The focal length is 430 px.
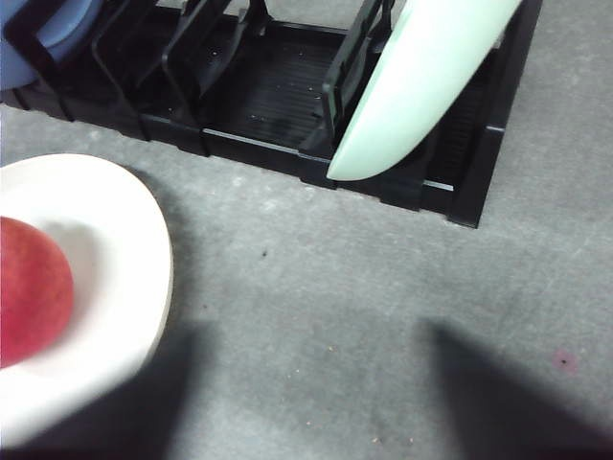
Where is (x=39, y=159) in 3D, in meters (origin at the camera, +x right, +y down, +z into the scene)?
(-0.177, -0.045, 0.280)

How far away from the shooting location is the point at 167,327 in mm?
239

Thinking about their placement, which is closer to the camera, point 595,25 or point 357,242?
point 357,242

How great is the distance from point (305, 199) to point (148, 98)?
13.3 centimetres

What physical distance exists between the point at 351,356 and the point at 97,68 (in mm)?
287

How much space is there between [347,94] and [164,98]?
0.477ft

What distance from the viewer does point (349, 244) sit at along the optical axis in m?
0.243

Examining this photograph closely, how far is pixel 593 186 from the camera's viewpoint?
234mm

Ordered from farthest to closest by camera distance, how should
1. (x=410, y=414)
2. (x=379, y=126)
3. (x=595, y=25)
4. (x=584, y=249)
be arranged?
(x=595, y=25) → (x=584, y=249) → (x=410, y=414) → (x=379, y=126)

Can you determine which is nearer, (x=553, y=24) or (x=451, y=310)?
(x=451, y=310)

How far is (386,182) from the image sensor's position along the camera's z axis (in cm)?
23.5

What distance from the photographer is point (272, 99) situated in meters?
0.299

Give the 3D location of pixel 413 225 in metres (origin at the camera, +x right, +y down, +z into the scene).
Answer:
(0.055, -0.002, 0.241)

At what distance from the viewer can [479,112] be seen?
0.598 ft

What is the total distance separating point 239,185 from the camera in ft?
0.901

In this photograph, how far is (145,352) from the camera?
216 millimetres

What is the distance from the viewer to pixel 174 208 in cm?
27.6

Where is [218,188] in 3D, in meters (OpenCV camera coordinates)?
(-0.061, -0.026, 0.277)

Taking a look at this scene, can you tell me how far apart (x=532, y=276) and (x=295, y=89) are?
19.0 cm

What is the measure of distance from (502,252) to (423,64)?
0.444ft

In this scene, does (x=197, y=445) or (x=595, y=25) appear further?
(x=595, y=25)

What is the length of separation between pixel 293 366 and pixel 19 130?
0.285m

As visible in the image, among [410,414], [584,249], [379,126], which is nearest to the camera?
[379,126]
